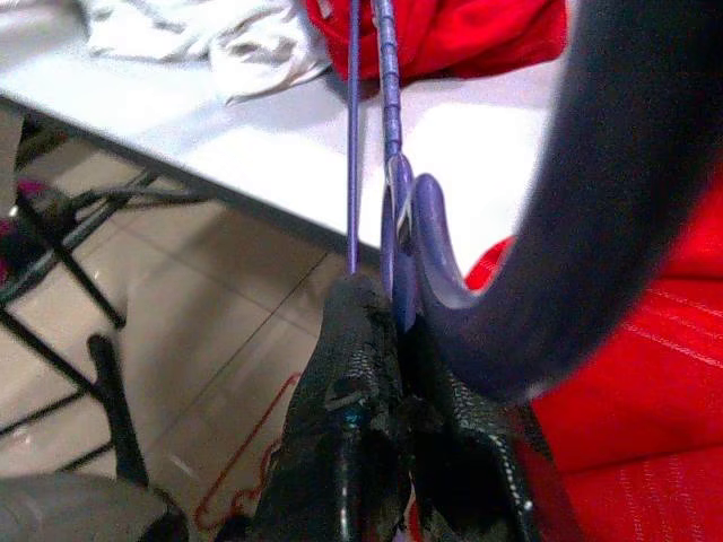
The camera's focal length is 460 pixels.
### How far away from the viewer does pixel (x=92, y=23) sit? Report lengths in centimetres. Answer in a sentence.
From the viewpoint of this photo, pixel (x=92, y=23) is 34.3 cm away.

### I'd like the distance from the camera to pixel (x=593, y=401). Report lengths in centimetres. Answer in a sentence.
Along the camera's viewing axis, pixel (x=593, y=401) is 13.6 cm out.

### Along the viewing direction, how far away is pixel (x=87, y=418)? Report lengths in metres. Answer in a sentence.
Looking through the camera, pixel (x=87, y=418) is about 0.913 m away.

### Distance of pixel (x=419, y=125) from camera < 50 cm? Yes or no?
Yes

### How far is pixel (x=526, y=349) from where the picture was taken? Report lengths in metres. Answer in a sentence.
Measured from the camera, pixel (x=526, y=349) is 0.064 m away.

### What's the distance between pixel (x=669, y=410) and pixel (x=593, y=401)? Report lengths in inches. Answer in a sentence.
Pixel (x=669, y=410) and pixel (x=593, y=401) are 0.7 in apart.

